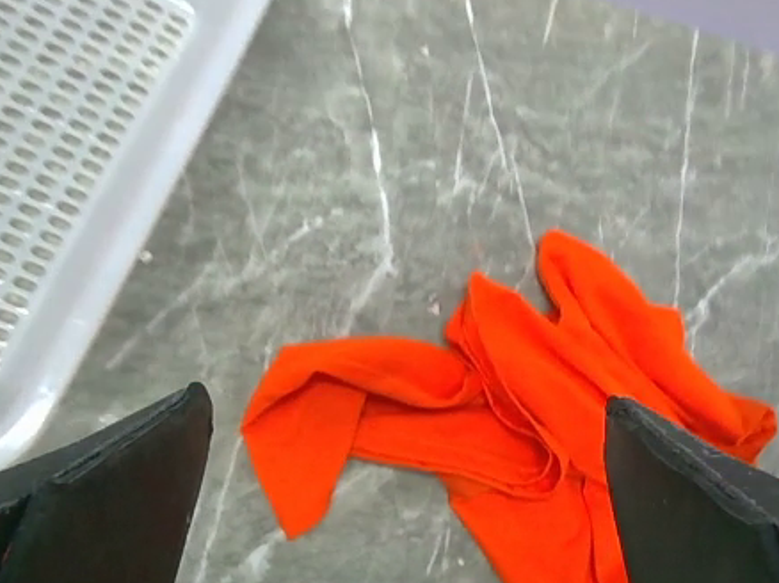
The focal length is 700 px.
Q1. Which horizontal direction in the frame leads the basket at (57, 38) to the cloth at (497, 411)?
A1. right

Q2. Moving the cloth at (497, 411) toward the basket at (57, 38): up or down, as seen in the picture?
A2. up

